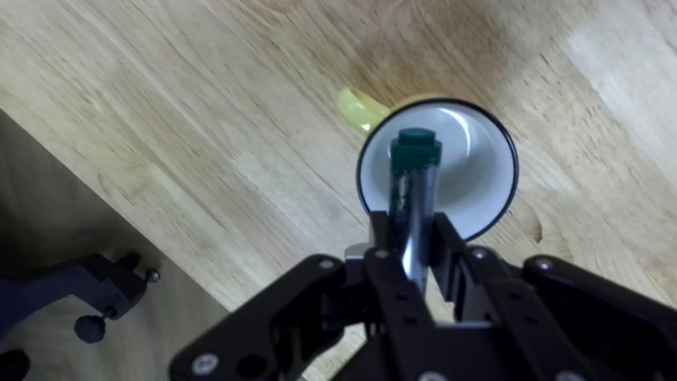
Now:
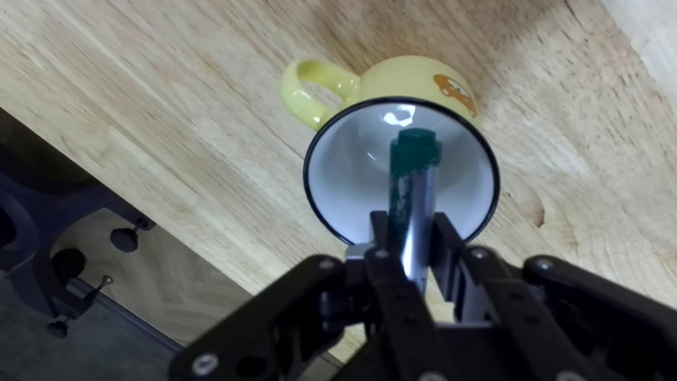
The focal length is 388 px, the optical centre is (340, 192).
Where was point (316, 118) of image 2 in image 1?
[366, 126]
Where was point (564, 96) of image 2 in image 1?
[547, 125]
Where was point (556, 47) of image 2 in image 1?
[537, 87]
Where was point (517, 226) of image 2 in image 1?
[519, 243]
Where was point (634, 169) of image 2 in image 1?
[608, 184]
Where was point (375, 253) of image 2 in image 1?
on the gripper
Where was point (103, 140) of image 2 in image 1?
[141, 177]
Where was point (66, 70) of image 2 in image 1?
[123, 111]
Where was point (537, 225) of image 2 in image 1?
[536, 241]
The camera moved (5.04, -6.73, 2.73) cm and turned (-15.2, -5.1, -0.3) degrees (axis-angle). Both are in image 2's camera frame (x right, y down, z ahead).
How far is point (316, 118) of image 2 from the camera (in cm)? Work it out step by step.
In image 1: (366, 126)
Lens distortion: small
Without the rotation = (366, 126) rotated by (15.2, 5.1, 0.3) degrees = (406, 11)
Disparity in y = 11 - 118 = -107 px
Pixels from centre = 11 - 192 = -181 px
Depth = (focal length * move down - pixels from centre * move ahead) / disparity = (388 * (-6.73) - (-181) * 2.73) / (-107) = (-2611.24 - (-494.13)) / (-107) = -2117.11 / (-107) = 19.8 cm
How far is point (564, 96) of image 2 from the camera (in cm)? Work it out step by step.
In image 1: (547, 125)
Lens distortion: small
Without the rotation = (547, 125) rotated by (15.2, 5.1, 0.3) degrees = (616, 5)
Disparity in y = 5 - 96 = -91 px
Pixels from centre = 5 - 192 = -187 px
Depth = (focal length * move down - pixels from centre * move ahead) / disparity = (388 * (-6.73) - (-187) * 2.73) / (-91) = (-2611.24 - (-510.51)) / (-91) = -2100.73 / (-91) = 23.1 cm
